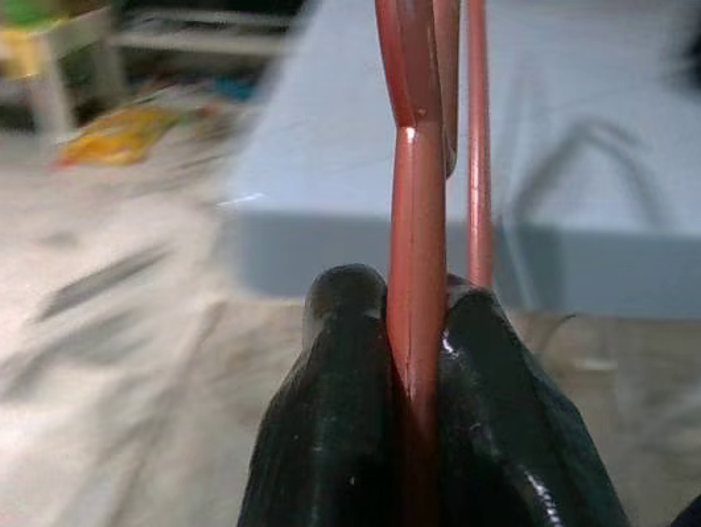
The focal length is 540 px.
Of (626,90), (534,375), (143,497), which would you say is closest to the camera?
(534,375)

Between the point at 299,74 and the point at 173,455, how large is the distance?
830 mm

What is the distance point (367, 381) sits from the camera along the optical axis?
6.2cm

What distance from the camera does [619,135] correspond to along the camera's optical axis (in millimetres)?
274

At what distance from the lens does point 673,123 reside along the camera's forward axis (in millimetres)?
297

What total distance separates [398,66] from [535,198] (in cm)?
14.2

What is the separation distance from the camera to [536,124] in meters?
0.279

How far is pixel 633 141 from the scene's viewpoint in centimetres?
26.8

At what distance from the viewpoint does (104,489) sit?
0.907 meters

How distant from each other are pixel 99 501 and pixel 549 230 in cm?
93.9

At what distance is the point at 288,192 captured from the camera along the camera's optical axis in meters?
0.201

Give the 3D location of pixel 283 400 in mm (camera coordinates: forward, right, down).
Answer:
(63, -8, 16)

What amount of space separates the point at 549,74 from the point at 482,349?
1.174 ft

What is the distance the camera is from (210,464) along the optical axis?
951mm

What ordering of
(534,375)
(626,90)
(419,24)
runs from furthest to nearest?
(626,90)
(419,24)
(534,375)

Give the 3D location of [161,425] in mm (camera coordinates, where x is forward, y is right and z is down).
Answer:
(1016, -355, 306)

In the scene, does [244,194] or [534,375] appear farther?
[244,194]

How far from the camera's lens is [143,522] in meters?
0.864

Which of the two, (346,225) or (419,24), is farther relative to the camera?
(346,225)

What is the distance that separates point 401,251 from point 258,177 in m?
0.144

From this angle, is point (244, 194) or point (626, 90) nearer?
point (244, 194)

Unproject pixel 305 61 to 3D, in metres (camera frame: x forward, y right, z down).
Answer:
(0.363, -0.030, -0.136)

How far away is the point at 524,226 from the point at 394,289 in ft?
0.437
